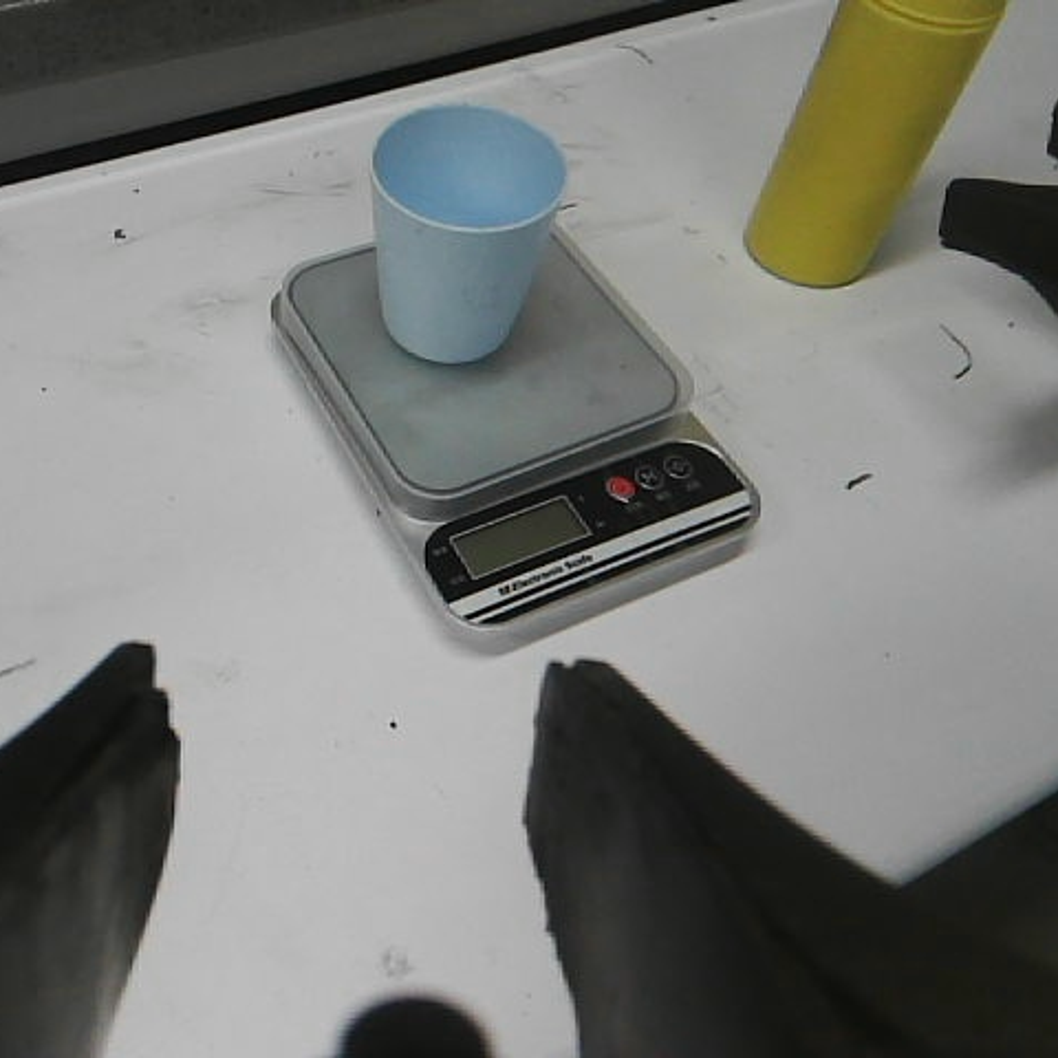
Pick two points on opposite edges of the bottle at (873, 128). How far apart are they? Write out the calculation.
Actual span ≈ 6.2 cm
Edges: (804, 91), (924, 156)
Span in the image = √((924 − 804)² + (156 − 91)²) = 136 px
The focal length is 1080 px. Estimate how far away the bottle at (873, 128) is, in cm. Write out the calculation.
Depth = focal length × actual span / span in the image = 1080 × 6.2 / 136 = 49.2 cm
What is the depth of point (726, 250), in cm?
57.4
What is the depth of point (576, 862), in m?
0.107
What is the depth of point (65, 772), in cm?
8.8
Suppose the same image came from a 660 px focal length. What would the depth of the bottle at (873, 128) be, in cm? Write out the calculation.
Depth = focal length × actual span / span in the image = 660 × 6.2 / 136 = 30.1 cm
